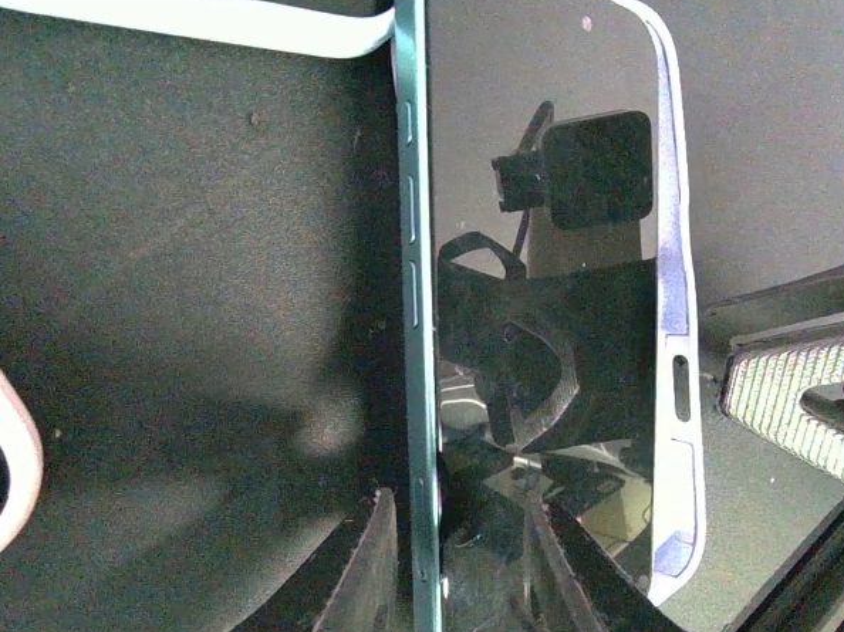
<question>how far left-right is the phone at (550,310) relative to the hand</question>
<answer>1.8 centimeters right, more or less.</answer>
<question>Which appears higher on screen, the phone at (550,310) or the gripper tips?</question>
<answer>In the photo, the phone at (550,310) appears higher than the gripper tips.</answer>
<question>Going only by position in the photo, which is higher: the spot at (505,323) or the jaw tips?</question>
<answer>In the photo, the spot at (505,323) appears higher than the jaw tips.</answer>
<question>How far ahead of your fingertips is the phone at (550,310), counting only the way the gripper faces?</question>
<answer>It's 3.2 centimeters.</answer>
